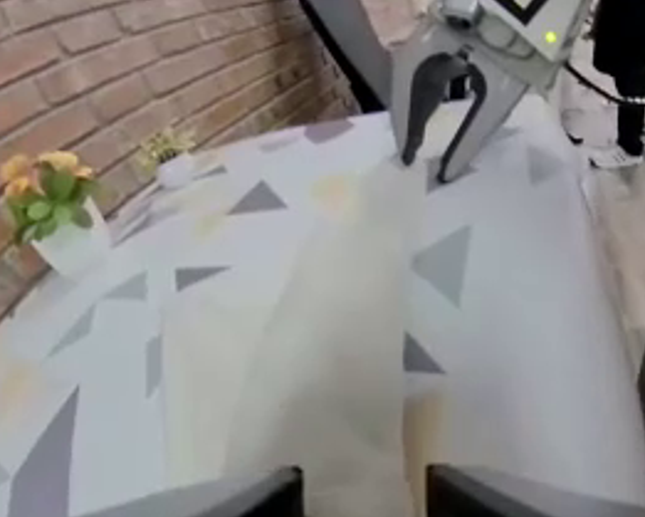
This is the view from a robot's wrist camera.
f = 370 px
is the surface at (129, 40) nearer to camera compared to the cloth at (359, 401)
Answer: no
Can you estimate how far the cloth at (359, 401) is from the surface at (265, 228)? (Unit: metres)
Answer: about 0.218 m
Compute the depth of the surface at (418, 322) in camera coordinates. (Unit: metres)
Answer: about 0.186 m
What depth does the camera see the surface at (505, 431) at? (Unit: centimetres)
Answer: about 12.4 cm
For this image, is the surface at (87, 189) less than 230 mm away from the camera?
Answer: no
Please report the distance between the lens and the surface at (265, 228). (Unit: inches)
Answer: about 13.2 in
